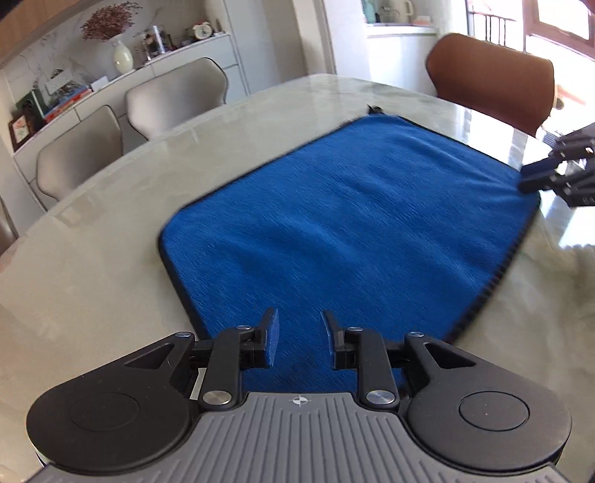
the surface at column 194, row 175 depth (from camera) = 38.0 centimetres
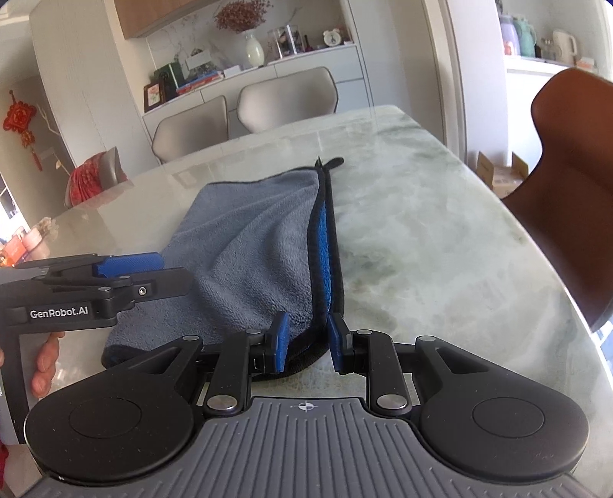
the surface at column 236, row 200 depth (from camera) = 32.6 centimetres
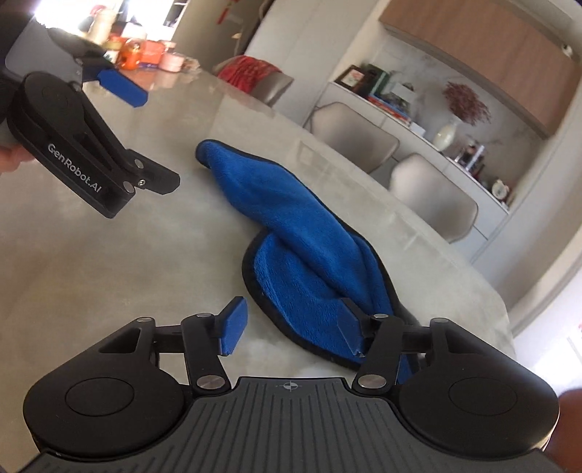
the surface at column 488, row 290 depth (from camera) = 53.9 centimetres
